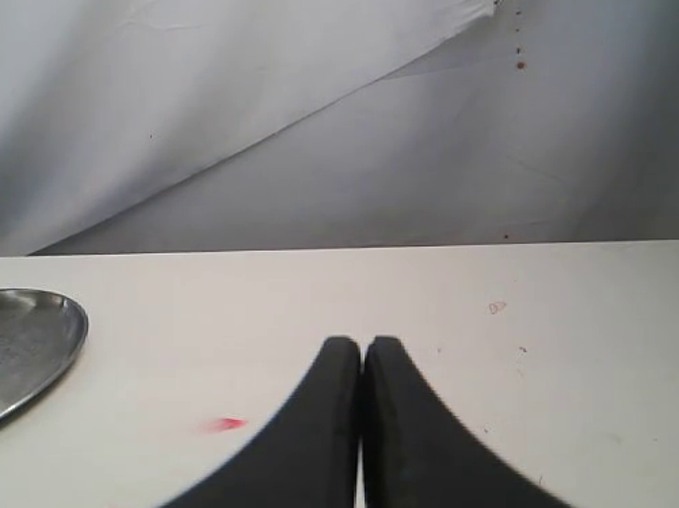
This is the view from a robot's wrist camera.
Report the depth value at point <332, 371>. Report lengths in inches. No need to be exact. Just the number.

4

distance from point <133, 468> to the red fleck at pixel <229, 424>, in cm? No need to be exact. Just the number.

7

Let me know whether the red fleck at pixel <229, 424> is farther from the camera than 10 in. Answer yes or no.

yes

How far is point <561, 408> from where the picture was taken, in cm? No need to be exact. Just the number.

45

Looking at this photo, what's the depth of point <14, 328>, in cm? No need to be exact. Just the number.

60

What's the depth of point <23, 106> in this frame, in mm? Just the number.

800

